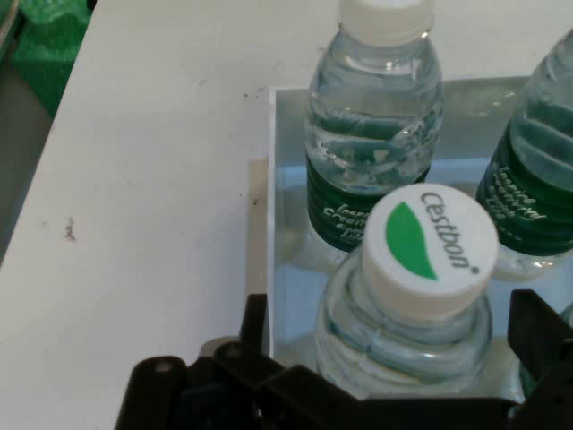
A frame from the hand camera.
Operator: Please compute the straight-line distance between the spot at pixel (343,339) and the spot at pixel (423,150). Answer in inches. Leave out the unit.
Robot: 3.7
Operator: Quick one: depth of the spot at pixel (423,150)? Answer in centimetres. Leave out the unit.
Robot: 22.5
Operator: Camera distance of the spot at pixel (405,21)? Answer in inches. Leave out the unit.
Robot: 7.0
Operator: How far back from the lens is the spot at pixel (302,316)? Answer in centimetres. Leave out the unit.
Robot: 31.8
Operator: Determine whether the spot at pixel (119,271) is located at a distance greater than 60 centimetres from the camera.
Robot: no
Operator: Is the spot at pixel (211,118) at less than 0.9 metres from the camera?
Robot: yes
